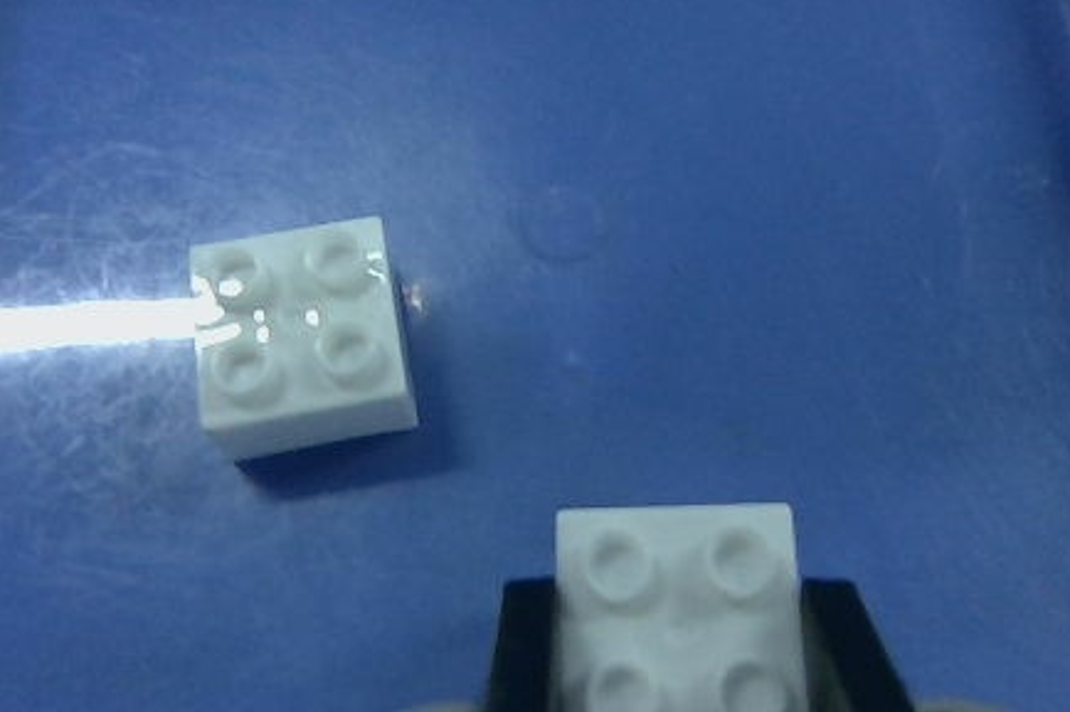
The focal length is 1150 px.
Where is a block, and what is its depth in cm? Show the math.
Pixel: (302, 356)
Endpoints: (278, 232), (313, 443)
Apparent span = sqrt((313 - 278)^2 + (443 - 232)^2) = 214 px
Actual span ≈ 3.6 cm
Depth = focal length * actual span / apparent span = 1150 * 3.6 / 214 = 19.3 cm
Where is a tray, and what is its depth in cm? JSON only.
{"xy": [790, 35], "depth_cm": 23.6}
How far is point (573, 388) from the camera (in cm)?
20.3
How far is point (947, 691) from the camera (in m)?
0.18
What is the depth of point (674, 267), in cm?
21.4
